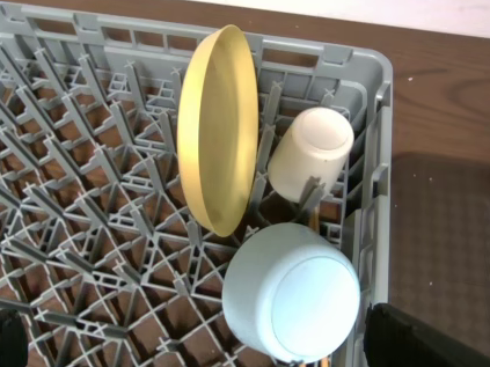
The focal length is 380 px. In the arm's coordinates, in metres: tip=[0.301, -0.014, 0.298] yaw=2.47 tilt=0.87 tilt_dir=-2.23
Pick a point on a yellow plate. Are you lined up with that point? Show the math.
Yellow plate: pixel (217, 116)
Spot straight below the gripper: (194, 351)
Error right in the picture: about 0.023 m
Error up in the picture: about 0.214 m
Picture right, in the arm's axes = (cos(yaw), sin(yaw)) = (cos(2.47), sin(2.47)) = (-0.783, 0.622)
Picture up, in the arm's axes = (-sin(yaw), cos(yaw)) = (-0.622, -0.783)
Move = error right * picture right + error up * picture up = 0.023 * (-0.783, 0.622) + 0.214 * (-0.622, -0.783) = (-0.151, -0.153) m
Target = tip + move = (0.301, -0.014) + (-0.151, -0.153) = (0.150, -0.167) m
Distance to move = sqrt((-0.151)^2 + (-0.153)^2) = 0.215 m
Lined up (within 0.02 m)? 0.215 >= 0.02, so no
